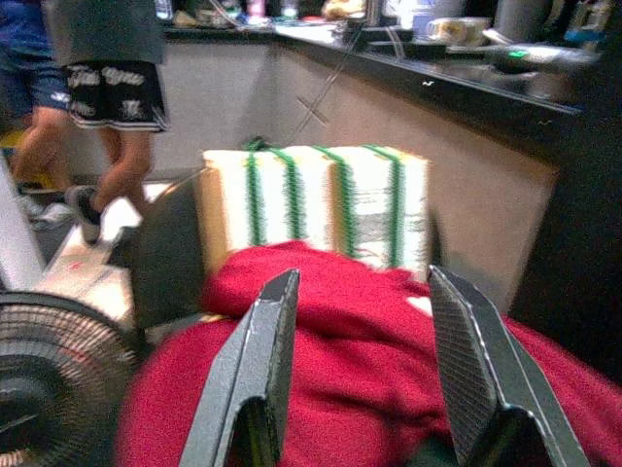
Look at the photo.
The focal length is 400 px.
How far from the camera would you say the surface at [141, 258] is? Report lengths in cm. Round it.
It's 45 cm away.
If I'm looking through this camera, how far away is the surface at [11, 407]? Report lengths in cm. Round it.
It's 48 cm away.
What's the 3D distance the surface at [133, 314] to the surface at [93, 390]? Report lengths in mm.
I'd say 167 mm.
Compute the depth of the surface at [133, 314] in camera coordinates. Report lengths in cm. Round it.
It's roughly 46 cm from the lens.
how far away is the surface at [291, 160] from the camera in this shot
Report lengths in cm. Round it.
About 40 cm from the camera.
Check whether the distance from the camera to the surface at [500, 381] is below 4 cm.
No
